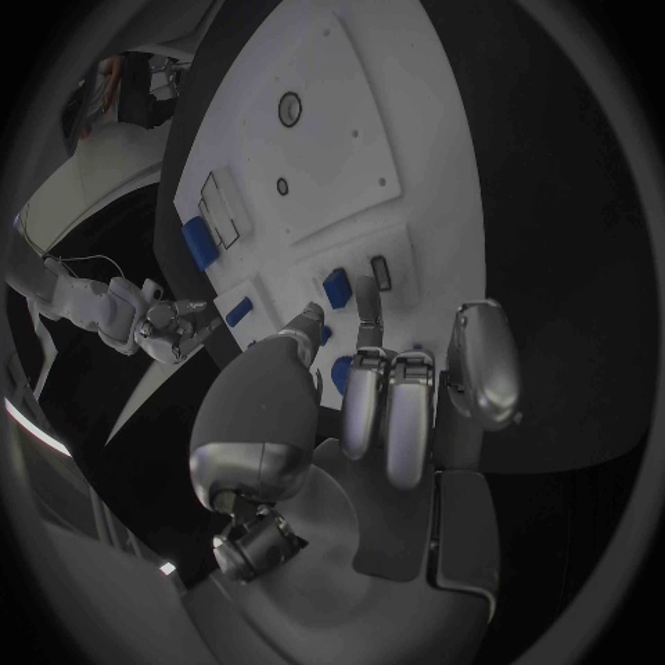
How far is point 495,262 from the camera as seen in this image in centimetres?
10.1

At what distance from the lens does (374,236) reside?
0.127m

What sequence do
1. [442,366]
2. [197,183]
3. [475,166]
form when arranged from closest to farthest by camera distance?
[475,166], [442,366], [197,183]

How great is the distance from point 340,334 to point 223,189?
0.183 m

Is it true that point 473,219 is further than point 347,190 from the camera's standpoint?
No

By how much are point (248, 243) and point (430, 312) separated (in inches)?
8.04

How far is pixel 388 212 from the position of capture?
12.0cm

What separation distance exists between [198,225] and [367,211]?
0.237m

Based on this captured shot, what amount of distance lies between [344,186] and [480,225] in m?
0.093

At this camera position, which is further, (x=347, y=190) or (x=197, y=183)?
(x=197, y=183)

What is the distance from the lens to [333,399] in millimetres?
307

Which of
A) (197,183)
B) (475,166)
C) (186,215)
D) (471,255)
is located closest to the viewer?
(475,166)

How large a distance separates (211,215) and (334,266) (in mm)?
173

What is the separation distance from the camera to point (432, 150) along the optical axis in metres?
0.085

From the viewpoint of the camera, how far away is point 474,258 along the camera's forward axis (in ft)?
0.346

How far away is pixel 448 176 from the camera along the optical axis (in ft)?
0.292

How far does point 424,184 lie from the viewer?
99mm

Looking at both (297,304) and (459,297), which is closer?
(459,297)

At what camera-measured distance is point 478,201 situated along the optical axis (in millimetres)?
86

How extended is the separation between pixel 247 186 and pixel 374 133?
0.138m

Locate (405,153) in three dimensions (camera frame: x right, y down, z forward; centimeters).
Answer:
(4.3, -9.1, 9.4)

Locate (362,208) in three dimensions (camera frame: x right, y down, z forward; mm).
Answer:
(18, -69, 119)

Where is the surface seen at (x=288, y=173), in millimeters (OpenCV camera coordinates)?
(-38, -103, 128)
